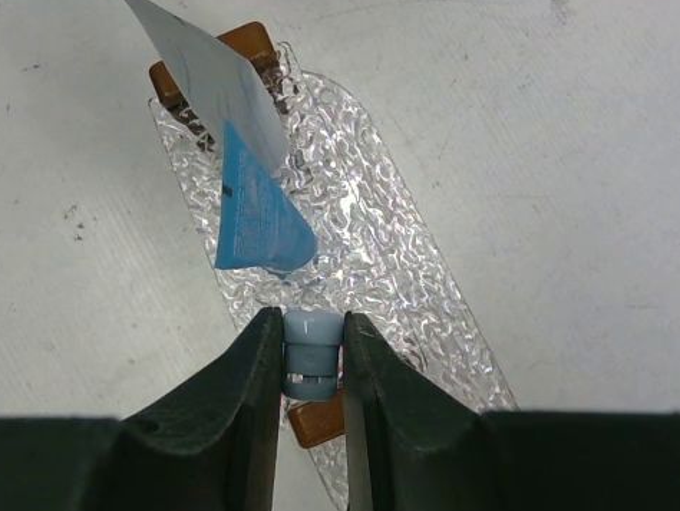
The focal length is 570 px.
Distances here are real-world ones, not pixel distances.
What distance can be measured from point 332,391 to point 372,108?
0.240 metres

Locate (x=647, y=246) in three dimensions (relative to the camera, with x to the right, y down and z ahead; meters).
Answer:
(0.178, -0.005, 0.331)

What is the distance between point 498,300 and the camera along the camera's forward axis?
1.079 ft

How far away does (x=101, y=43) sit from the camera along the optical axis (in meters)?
0.349

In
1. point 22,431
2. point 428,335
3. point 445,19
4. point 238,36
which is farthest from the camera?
point 445,19

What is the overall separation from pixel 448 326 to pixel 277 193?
0.153 meters

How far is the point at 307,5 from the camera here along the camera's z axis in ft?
1.147

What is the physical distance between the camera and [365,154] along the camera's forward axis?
0.338m

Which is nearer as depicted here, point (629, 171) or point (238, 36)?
point (238, 36)

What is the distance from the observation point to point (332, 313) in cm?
13.8

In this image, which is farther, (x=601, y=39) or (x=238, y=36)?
(x=601, y=39)

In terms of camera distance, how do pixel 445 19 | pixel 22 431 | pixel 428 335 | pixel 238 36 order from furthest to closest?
1. pixel 445 19
2. pixel 428 335
3. pixel 238 36
4. pixel 22 431

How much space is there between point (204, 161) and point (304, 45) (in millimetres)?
122

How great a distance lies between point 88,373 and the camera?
0.328 metres

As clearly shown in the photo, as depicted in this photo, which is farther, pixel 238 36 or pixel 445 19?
pixel 445 19

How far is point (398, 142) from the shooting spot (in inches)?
13.37

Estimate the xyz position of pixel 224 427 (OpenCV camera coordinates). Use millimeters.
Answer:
(-15, 22, 72)

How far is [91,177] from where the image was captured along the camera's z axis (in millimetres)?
340

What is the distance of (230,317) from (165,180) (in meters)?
0.093

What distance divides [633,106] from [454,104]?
0.107m

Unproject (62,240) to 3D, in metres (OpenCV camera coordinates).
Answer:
(-0.169, -0.009, 0.336)

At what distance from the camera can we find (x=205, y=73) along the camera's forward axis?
18.9cm

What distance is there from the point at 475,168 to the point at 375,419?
27.9 cm
